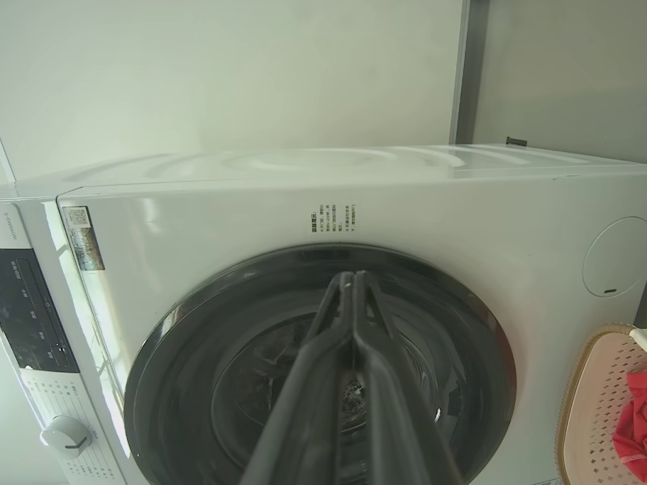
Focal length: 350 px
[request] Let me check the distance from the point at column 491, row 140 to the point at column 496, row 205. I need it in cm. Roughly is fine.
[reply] 62
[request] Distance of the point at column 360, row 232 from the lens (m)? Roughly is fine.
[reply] 0.37
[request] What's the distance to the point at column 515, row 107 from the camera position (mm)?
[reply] 780
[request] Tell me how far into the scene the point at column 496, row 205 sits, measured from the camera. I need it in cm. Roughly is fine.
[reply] 37
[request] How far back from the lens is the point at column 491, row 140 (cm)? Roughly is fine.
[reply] 89
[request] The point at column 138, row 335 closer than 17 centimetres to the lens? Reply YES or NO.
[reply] NO
